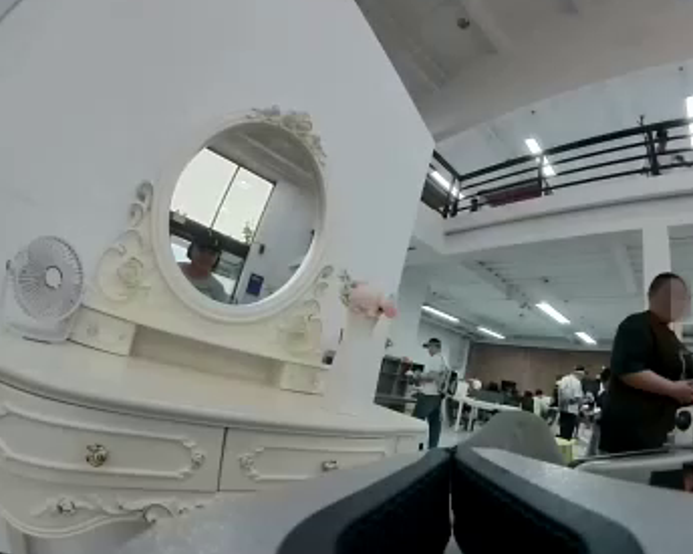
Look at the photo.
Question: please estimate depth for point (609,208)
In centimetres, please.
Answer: approx. 206.1 centimetres

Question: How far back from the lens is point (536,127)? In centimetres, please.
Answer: approx. 335.6 centimetres

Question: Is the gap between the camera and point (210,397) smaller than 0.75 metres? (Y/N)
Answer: Y

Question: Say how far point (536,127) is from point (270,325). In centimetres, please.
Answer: approx. 421.2 centimetres

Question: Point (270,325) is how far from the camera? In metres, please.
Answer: approx. 0.964 metres

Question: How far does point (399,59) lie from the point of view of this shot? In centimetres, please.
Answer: approx. 418.1 centimetres

